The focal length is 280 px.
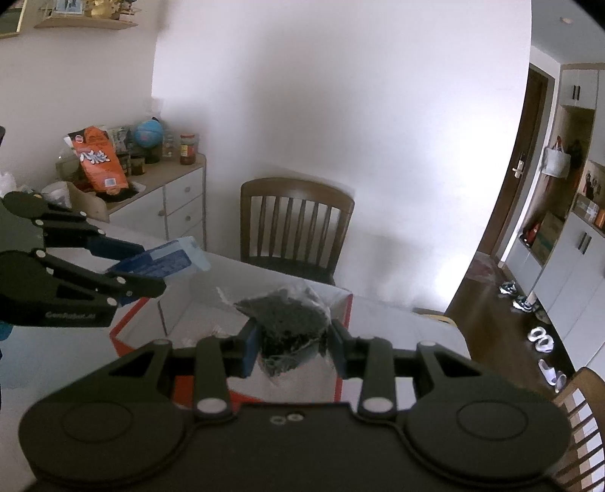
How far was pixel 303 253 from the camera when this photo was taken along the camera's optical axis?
4.107 ft

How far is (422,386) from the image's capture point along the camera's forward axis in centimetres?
7.4

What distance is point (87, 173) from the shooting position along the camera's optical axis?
0.68 metres

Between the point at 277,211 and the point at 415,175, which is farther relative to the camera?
the point at 277,211

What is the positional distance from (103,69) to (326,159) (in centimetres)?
100.3

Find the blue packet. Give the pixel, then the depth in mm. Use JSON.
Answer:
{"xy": [166, 261], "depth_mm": 223}

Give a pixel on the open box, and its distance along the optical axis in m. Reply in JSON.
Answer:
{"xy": [323, 381], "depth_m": 0.397}

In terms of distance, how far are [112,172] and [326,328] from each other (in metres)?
0.82

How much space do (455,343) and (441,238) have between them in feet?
2.41

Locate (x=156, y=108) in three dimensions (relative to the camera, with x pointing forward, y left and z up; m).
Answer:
(1.095, 0.670, 0.722)

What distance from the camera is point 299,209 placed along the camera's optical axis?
117.1 cm

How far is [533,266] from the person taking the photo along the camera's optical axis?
5.964ft

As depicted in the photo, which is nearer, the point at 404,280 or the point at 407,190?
the point at 407,190

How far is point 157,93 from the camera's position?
1.06 metres

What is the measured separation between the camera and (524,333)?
1594 mm

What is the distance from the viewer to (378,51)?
2.603 ft

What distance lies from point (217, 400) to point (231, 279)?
40.3 cm

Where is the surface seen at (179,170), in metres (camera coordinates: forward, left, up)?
(1.083, 0.493, 0.374)

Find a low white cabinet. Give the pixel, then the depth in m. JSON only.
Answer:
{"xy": [166, 204], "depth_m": 0.991}

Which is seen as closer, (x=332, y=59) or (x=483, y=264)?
(x=332, y=59)
